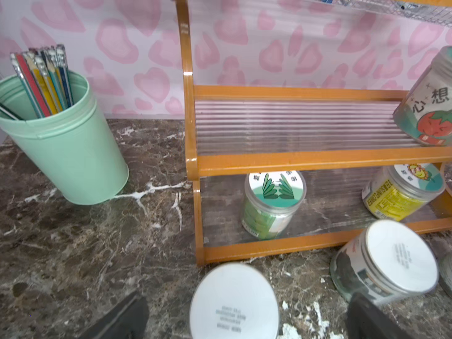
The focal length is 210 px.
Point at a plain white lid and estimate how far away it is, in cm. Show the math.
Location: (234, 286)
Edges: (189, 317), (279, 317)
Size in the image = 279 - 189 = 90 px
Real size ≈ 8.2 cm
Distance from the camera = focal length × real size / size in the image = 210 × 8.2 / 90 = 19.1 cm
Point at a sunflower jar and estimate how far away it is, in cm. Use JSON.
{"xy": [403, 186], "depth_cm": 31.3}
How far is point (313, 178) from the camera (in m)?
0.424
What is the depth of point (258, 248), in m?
0.311
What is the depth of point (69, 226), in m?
0.316
